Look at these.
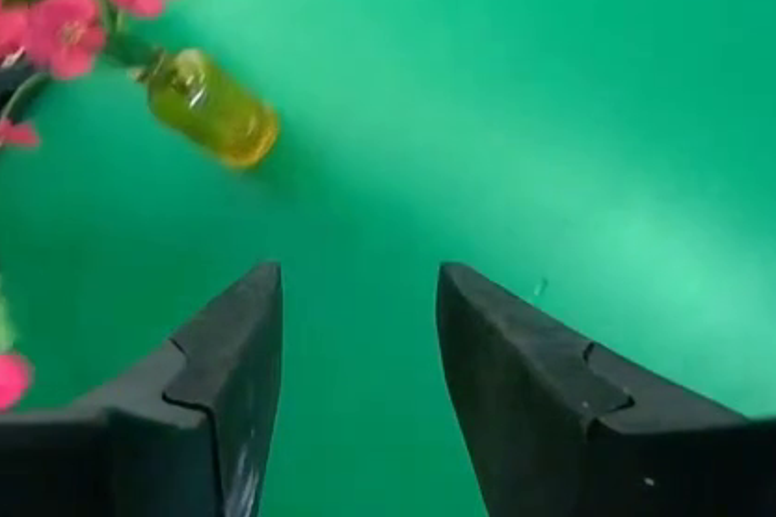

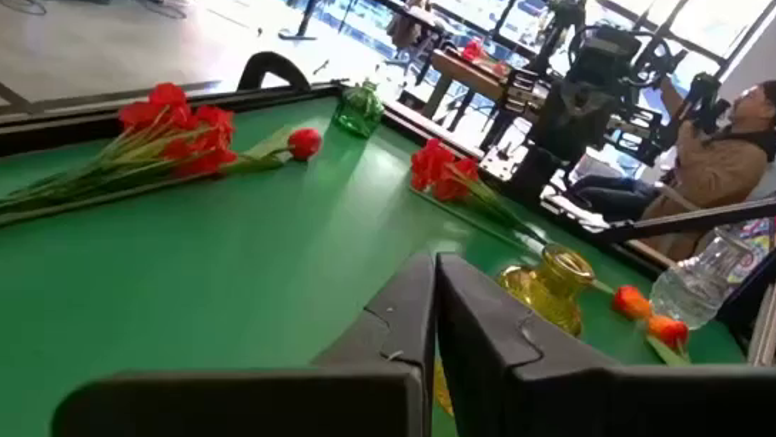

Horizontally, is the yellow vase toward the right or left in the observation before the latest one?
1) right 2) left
2) left
